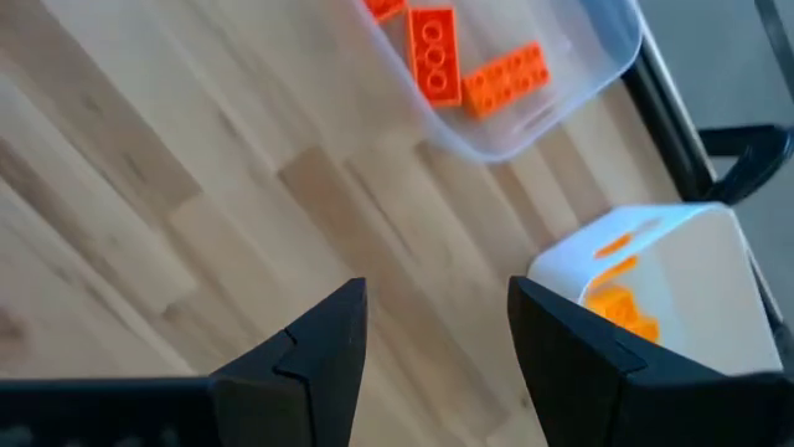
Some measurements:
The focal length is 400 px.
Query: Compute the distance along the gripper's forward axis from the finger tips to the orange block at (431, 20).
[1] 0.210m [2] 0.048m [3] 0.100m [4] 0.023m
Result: 1
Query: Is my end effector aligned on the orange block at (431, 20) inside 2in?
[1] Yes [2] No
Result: 2
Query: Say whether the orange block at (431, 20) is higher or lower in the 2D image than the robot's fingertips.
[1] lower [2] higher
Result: 2
